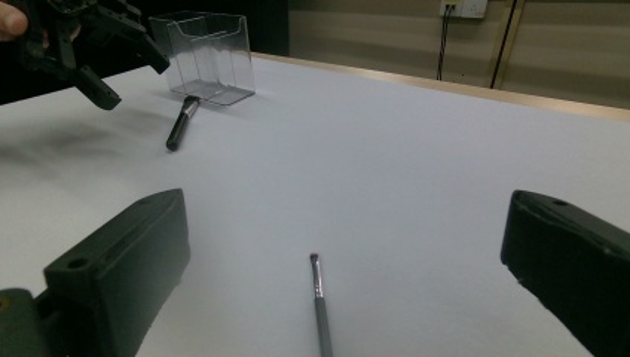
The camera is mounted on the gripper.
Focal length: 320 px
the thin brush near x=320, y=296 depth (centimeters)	18.2
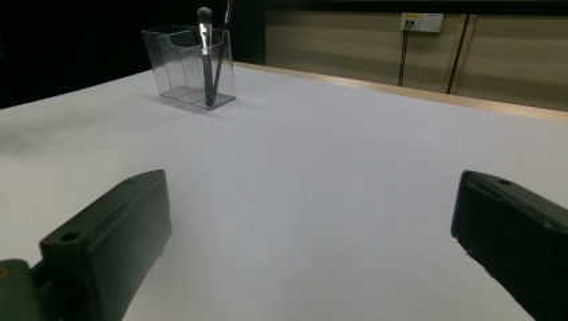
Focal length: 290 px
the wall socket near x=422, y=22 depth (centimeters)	127.0
